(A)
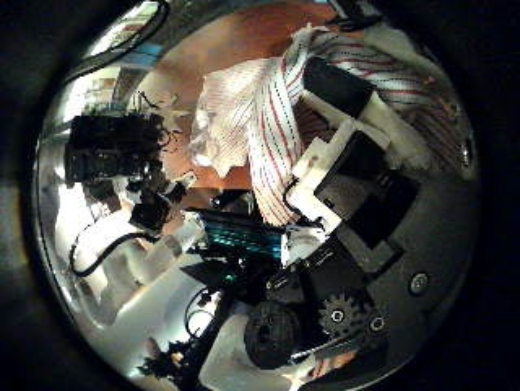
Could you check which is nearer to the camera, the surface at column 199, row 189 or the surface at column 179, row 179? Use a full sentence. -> Comparing the surface at column 199, row 189 with the surface at column 179, row 179, the nearer to the camera is the surface at column 179, row 179.
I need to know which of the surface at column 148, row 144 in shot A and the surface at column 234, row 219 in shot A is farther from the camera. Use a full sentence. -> Between the surface at column 148, row 144 in shot A and the surface at column 234, row 219 in shot A, the greater distance from the camera belongs to the surface at column 234, row 219 in shot A.
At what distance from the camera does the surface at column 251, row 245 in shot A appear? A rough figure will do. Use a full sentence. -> In camera coordinates, the surface at column 251, row 245 in shot A has a depth of 423 mm.
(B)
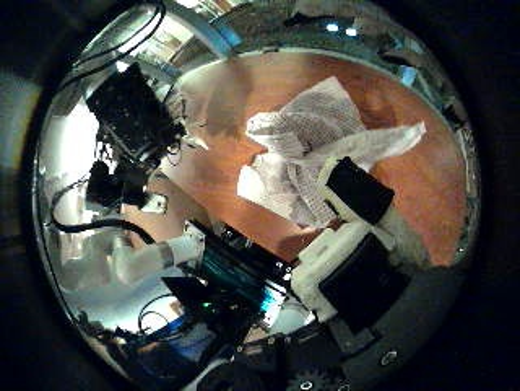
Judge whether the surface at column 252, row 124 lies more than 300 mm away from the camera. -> no
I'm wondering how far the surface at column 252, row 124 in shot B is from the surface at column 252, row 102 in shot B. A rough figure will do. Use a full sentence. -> From the surface at column 252, row 102 in shot B to the surface at column 252, row 124 in shot B it is 193 mm.
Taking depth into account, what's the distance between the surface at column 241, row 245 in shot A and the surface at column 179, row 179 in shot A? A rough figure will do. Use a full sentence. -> The surface at column 241, row 245 in shot A and the surface at column 179, row 179 in shot A sit about 338 mm from each other.
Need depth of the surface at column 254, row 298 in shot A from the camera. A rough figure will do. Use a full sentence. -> The image puts the surface at column 254, row 298 in shot A at a depth of 298 mm.
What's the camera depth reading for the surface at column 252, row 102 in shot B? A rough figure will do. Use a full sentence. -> The surface at column 252, row 102 in shot B has a depth from the camera of 316 mm.
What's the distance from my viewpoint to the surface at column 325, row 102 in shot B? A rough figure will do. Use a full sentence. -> The surface at column 325, row 102 in shot B appears at a camera distance of 176 mm.
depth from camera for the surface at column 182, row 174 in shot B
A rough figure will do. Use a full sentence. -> Judging by eye, the surface at column 182, row 174 in shot B is 435 mm from the camera.
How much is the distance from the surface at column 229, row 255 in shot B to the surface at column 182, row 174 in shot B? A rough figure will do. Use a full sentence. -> A string stretched from the surface at column 229, row 255 in shot B to the surface at column 182, row 174 in shot B would measure 349 mm.
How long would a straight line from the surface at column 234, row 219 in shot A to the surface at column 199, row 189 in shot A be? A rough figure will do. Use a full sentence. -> A string stretched from the surface at column 234, row 219 in shot A to the surface at column 199, row 189 in shot A would measure 1224 mm.
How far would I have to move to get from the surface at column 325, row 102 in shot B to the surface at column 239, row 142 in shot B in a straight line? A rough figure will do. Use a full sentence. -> The surface at column 239, row 142 in shot B lies at a distance from the surface at column 325, row 102 in shot B of about 235 mm.
